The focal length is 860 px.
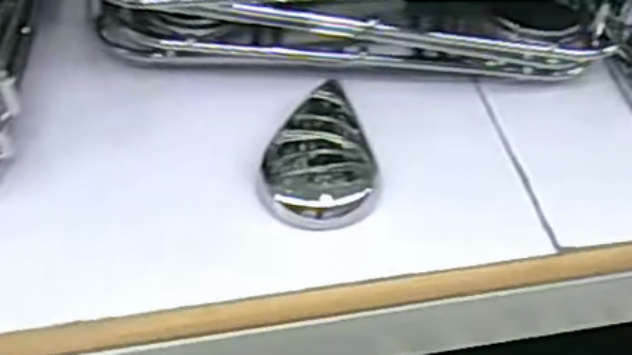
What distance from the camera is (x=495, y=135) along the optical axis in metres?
0.381

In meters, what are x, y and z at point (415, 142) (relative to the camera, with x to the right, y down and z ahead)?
(0.044, -0.016, 0.378)

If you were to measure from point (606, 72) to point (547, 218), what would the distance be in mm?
104

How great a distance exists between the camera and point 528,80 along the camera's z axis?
410 millimetres

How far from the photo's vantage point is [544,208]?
1.162ft

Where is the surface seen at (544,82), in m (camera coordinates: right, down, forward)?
(0.110, -0.046, 0.410)

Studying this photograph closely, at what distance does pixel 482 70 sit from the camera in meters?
0.408

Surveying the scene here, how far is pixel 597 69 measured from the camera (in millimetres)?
415

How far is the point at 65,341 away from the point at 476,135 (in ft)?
0.634

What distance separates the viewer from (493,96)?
0.400 meters

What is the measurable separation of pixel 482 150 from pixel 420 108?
0.036 metres

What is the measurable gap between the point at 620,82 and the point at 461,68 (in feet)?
0.251

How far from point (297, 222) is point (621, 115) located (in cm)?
16.3

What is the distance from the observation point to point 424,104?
395 mm

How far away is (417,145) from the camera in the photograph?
1.236ft

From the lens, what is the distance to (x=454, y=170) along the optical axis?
1.207ft

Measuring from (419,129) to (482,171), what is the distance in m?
0.035

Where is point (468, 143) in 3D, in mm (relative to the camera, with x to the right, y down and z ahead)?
(67, -15, 378)
